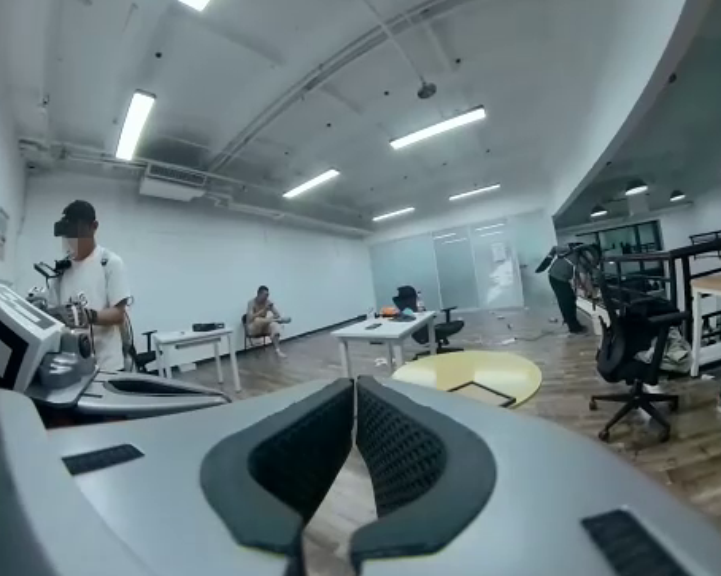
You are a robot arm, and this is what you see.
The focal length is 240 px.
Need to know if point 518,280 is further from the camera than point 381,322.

yes

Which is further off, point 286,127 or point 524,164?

point 524,164

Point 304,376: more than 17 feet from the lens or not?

no

